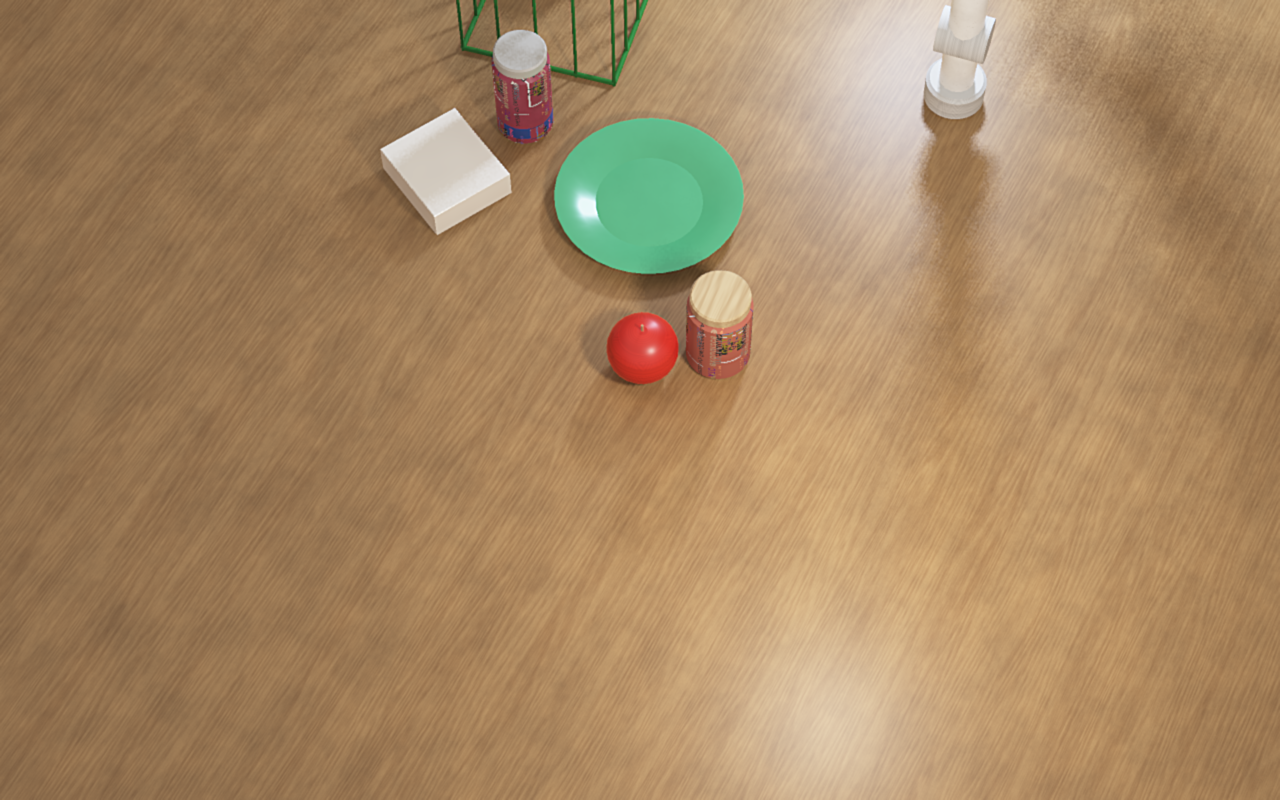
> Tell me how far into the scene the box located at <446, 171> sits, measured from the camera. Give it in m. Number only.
2.57
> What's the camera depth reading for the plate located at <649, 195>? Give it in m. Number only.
2.60
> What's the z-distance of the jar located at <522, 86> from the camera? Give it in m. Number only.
2.54
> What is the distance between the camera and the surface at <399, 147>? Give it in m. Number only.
2.59
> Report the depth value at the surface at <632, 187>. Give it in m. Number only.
2.60
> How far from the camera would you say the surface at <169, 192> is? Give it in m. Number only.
2.61
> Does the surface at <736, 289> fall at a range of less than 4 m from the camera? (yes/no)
Yes.
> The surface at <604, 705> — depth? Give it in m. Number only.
2.29
